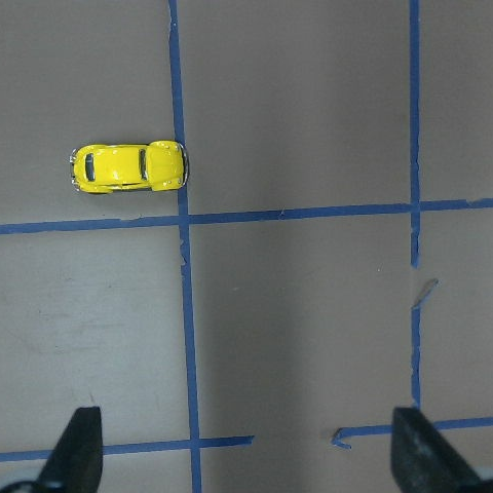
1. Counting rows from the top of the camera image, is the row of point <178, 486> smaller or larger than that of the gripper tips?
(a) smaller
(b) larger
b
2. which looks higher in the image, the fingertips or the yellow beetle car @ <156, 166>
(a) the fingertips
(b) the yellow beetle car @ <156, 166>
b
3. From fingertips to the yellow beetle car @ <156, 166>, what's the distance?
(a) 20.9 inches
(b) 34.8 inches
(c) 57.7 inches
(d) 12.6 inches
d
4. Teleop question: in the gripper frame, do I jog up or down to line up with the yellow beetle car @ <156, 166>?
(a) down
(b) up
b
